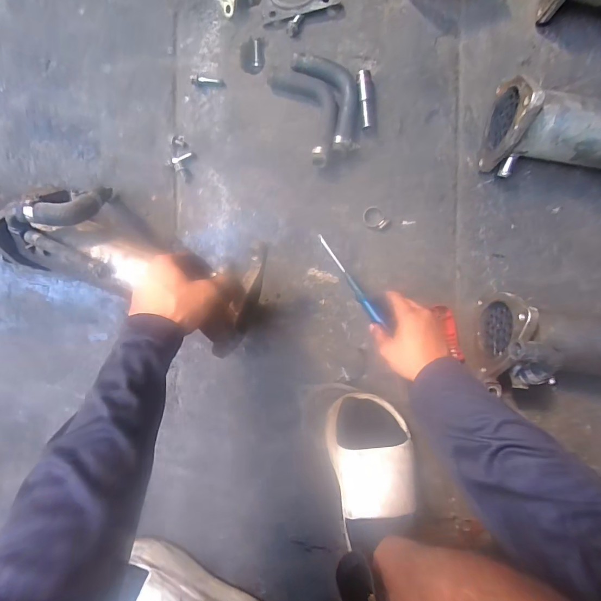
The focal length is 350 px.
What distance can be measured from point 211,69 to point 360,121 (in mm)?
232

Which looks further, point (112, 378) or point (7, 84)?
point (7, 84)

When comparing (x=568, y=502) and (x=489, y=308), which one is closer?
(x=568, y=502)

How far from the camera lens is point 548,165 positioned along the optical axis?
502 millimetres

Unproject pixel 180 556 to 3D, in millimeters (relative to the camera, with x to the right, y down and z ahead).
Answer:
(-186, 398, 538)

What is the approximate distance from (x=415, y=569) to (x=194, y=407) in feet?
1.213

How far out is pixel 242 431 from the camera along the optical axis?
54.9cm

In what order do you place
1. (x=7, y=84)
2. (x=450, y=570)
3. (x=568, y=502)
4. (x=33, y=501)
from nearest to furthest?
(x=33, y=501) < (x=450, y=570) < (x=568, y=502) < (x=7, y=84)

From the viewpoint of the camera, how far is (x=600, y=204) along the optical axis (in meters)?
0.509

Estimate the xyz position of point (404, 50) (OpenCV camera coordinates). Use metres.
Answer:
(0.150, -0.362, 0.502)

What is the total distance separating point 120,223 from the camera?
1.719 feet

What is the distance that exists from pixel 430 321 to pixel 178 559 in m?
0.519

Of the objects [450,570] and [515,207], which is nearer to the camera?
[450,570]

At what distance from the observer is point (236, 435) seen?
54.8cm

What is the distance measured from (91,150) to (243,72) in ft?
0.835

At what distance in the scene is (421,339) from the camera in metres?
0.405

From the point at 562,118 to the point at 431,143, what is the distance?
0.501 feet

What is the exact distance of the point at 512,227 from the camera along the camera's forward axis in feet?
1.684

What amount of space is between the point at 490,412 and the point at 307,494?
32.5 cm

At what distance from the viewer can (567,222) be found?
20.11 inches

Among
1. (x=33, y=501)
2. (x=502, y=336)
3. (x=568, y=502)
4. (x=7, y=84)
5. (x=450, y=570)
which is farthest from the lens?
(x=7, y=84)

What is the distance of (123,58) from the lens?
50.3 cm

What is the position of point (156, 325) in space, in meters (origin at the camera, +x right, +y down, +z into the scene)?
(-0.124, 0.021, 0.298)
